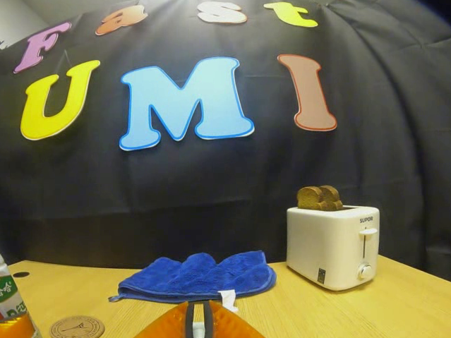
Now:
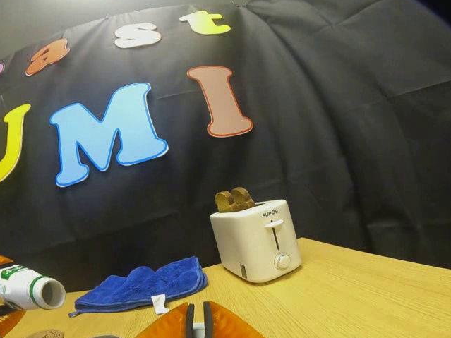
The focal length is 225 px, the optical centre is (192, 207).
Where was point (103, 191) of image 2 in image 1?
[172, 163]
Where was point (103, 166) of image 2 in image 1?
[178, 135]
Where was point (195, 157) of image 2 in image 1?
[276, 145]
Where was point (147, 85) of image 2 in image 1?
[235, 61]
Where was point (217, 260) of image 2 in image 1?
[281, 258]
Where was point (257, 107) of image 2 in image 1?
[341, 108]
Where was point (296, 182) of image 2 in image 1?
[370, 191]
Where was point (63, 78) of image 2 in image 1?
[138, 41]
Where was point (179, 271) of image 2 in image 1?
[246, 265]
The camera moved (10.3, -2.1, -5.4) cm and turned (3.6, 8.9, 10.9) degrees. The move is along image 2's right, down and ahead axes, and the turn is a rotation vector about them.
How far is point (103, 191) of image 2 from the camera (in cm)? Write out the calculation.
In image 1: (172, 163)
Lens distortion: too large to triangulate
Depth ≈ 63.1 cm
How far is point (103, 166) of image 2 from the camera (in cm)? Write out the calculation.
In image 1: (178, 135)
Lens distortion: too large to triangulate
Depth ≈ 63.5 cm
